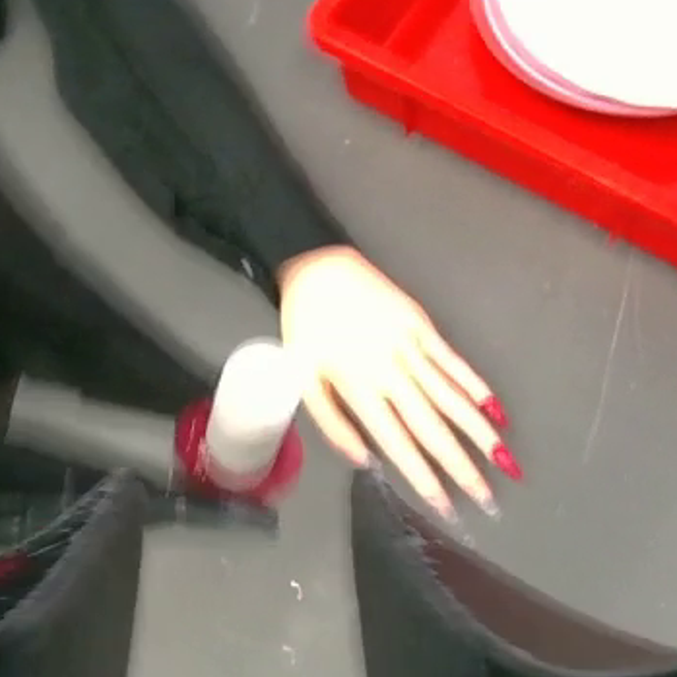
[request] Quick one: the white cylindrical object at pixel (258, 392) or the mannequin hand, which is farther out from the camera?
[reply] mannequin hand
